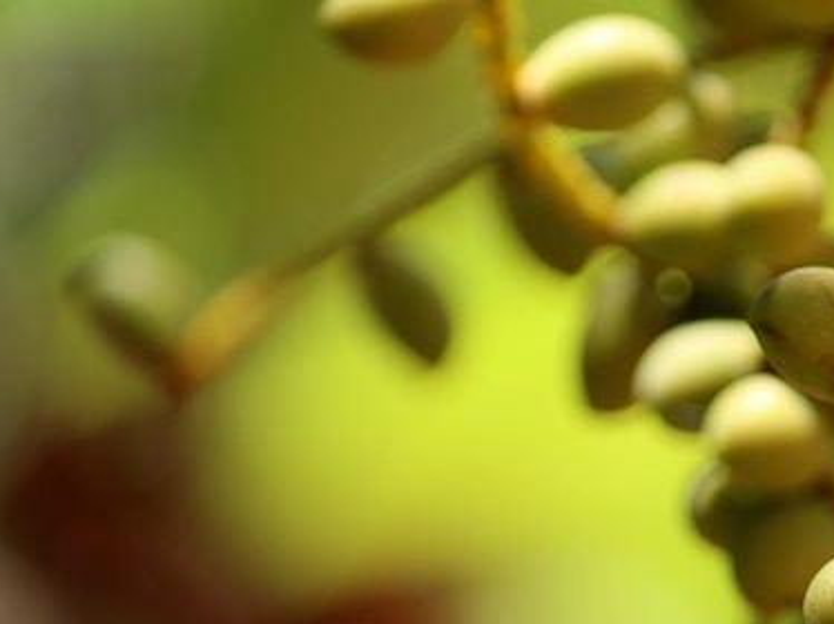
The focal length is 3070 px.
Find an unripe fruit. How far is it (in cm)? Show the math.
Pixel: (603, 72)
Edge pixels: (516, 88), (685, 54)
Apparent span = sqrt((685 - 516)^2 + (88 - 54)^2) = 172 px
Real span ≈ 2.1 cm
Depth = focal length * real span / apparent span = 3070 * 2.1 / 172 = 37.5 cm
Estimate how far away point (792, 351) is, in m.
0.309
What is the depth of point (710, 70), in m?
0.394
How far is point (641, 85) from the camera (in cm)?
36.9
